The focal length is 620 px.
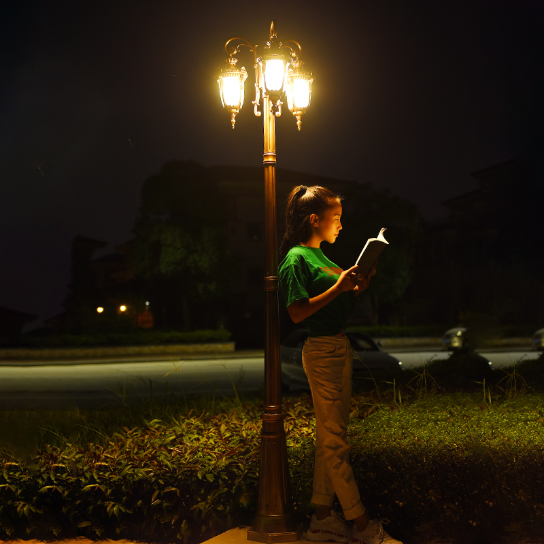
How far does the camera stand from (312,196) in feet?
13.4

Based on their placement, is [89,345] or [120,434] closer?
[120,434]

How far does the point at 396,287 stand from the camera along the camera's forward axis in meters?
33.1

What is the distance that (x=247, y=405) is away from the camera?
6.80 m

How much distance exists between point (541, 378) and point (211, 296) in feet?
84.4

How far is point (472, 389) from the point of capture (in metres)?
7.29

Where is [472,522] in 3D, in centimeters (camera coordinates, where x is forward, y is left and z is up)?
(413, -135, -168)

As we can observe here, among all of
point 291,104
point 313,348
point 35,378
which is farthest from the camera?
point 35,378

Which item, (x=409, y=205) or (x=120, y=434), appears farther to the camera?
(x=409, y=205)

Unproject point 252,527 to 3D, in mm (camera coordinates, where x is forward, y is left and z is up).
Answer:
(4156, 131, -1725)

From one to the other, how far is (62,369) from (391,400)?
52.4 feet

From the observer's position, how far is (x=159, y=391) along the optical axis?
13203mm

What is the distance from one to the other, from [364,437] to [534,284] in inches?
1290

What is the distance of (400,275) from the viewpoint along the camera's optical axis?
3312cm

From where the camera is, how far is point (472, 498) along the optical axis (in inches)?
161

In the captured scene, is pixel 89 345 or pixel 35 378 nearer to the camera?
pixel 35 378

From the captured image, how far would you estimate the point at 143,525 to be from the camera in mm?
4480

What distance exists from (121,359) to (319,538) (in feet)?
68.8

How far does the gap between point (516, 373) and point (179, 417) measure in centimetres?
400

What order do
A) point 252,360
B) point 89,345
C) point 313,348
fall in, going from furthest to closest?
1. point 89,345
2. point 252,360
3. point 313,348

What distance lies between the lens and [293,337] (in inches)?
494

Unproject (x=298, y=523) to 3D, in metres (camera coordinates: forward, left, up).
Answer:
(4.36, -0.19, -1.79)

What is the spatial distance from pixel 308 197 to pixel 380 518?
226cm
